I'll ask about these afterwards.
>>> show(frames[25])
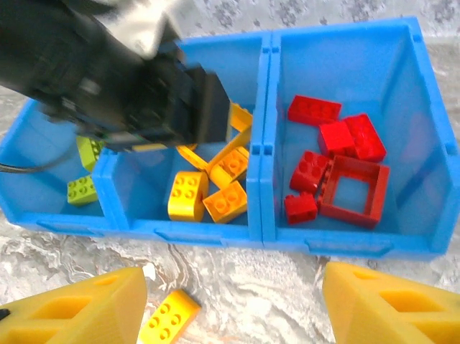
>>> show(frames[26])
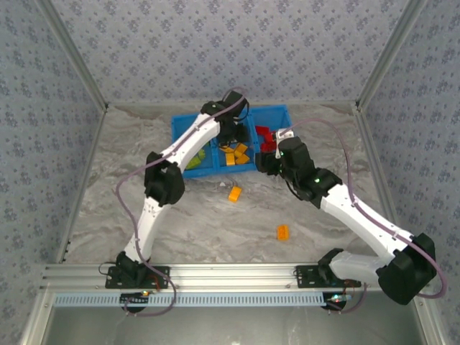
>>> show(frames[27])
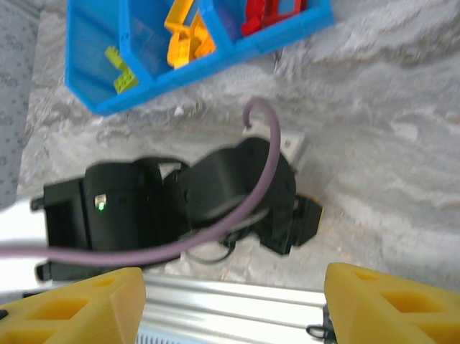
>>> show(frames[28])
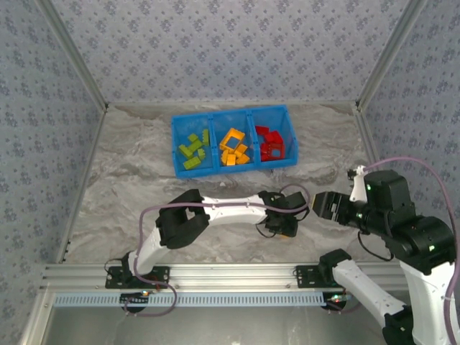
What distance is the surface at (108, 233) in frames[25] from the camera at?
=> 31.2 centimetres
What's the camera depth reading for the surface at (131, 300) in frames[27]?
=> 8.4 centimetres
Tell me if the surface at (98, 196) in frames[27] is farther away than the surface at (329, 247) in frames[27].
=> no
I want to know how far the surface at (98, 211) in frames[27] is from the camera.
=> 18.6 centimetres
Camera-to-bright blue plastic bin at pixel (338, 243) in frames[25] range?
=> 25.3 centimetres
